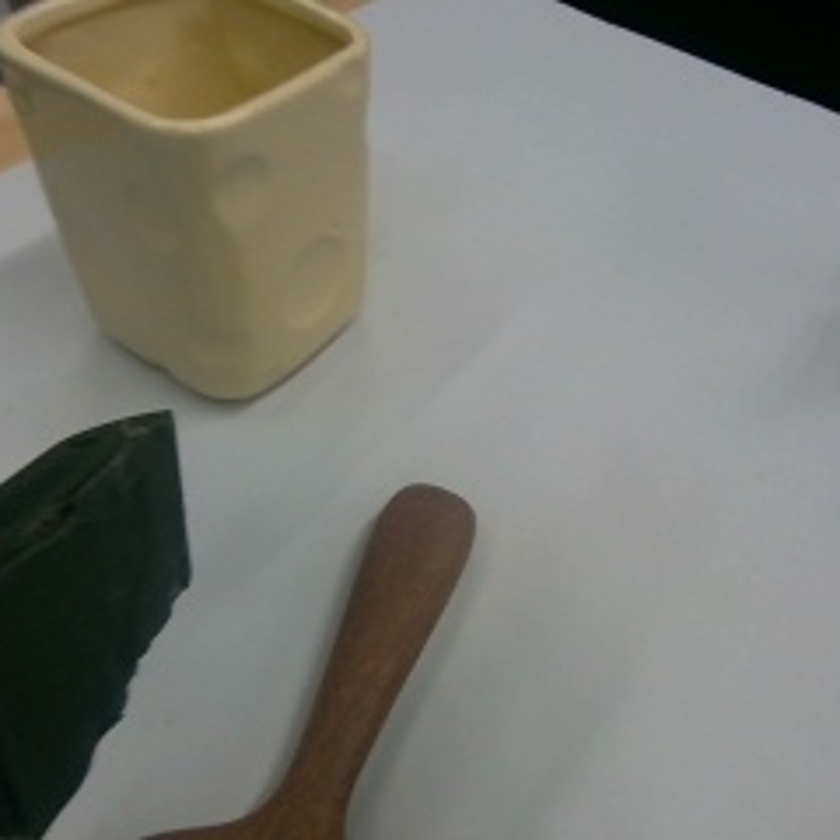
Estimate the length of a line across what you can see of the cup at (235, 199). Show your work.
Real size: about 9.6 cm
Edge pixels: (47, 199), (365, 199)
Size in the image = 365 - 47 = 318 px
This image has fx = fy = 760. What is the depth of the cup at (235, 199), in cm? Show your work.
Depth = focal length * real size / size in the image = 760 * 9.6 / 318 = 22.9 cm
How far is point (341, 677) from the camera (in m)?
0.198
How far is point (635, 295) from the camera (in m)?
0.333
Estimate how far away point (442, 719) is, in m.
0.210
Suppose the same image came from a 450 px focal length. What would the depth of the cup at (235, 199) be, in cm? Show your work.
Depth = focal length * real size / size in the image = 450 * 9.6 / 318 = 13.6 cm
